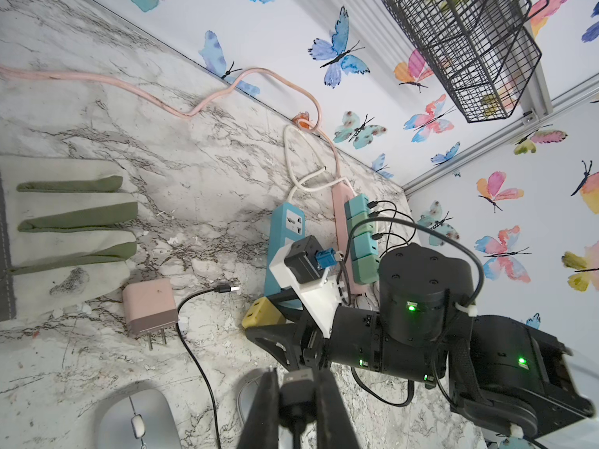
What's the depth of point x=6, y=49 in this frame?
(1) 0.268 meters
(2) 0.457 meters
1
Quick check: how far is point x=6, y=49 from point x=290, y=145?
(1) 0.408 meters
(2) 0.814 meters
1
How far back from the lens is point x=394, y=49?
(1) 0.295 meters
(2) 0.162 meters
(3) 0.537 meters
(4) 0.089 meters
3
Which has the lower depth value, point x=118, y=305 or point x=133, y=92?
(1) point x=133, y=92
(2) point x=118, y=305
2
